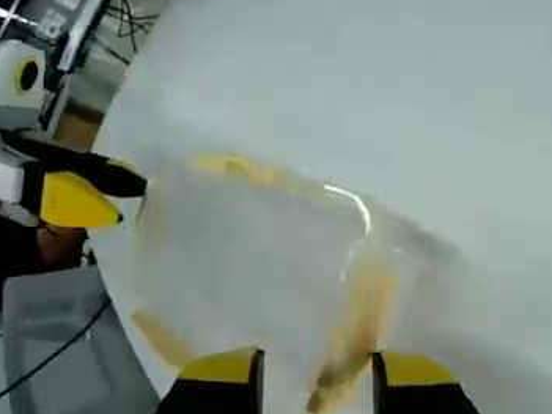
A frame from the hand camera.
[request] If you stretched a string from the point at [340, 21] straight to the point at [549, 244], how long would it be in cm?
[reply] 23.8
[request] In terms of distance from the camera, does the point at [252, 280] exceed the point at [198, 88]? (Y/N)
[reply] N
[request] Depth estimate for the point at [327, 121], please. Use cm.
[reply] 23.6
